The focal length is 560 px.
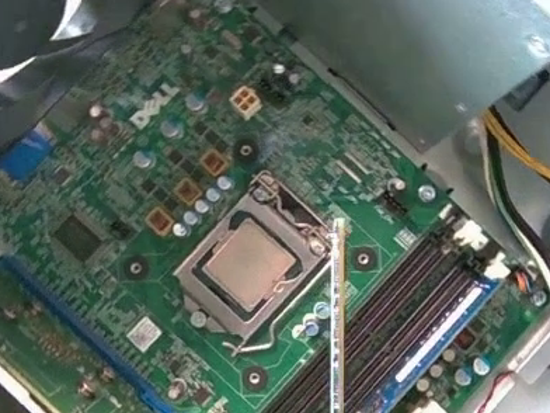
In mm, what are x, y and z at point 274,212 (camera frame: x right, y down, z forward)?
(0, 3, 258)

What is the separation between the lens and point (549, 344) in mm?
259

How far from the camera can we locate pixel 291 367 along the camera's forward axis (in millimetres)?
256

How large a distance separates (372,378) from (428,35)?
0.478 ft

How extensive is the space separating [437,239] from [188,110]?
130mm

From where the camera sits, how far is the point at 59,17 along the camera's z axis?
7.17 inches

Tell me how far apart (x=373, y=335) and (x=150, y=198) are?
0.12 meters

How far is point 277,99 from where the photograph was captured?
0.26 m

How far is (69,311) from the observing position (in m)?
0.26

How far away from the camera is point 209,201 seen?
0.26 m

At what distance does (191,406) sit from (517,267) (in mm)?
165

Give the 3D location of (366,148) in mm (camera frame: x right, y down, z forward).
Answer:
(44, -28, 265)

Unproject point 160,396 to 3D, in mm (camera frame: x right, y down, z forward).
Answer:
(-52, 86, 251)

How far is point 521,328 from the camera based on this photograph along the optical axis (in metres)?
0.26

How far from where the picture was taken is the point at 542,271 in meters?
0.25

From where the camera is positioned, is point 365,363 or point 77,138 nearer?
point 365,363

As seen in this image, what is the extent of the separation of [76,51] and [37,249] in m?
0.10

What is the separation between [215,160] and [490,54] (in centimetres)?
13.6

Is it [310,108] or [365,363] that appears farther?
[310,108]

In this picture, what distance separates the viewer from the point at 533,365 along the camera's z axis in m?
0.26

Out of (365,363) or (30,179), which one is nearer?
(365,363)
